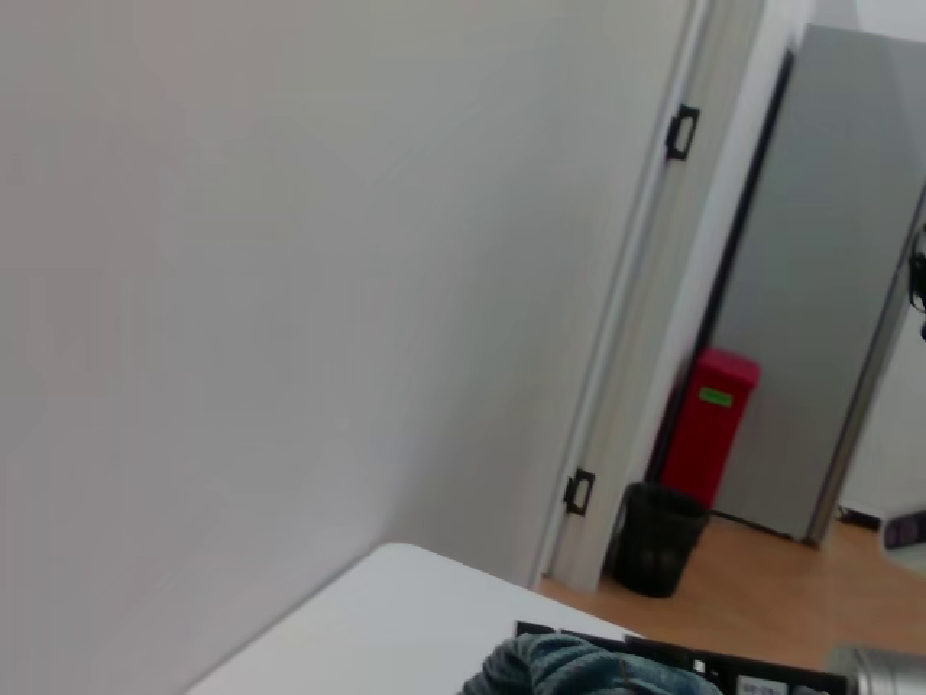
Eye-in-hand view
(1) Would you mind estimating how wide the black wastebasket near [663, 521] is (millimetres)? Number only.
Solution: 188
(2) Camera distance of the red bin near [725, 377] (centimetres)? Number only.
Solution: 292.8
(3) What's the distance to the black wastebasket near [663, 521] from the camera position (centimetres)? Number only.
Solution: 240.8
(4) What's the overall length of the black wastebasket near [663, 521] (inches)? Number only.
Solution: 12.2
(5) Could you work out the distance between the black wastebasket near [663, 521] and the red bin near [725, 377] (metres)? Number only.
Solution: 0.723
